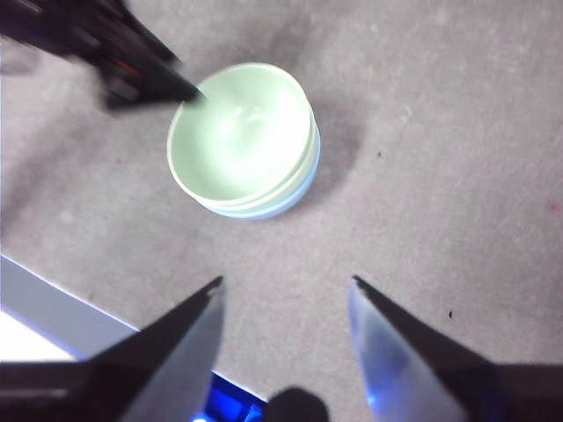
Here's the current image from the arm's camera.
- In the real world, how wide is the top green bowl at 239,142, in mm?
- Approximately 134 millimeters
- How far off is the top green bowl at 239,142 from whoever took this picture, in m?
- Approximately 0.408 meters
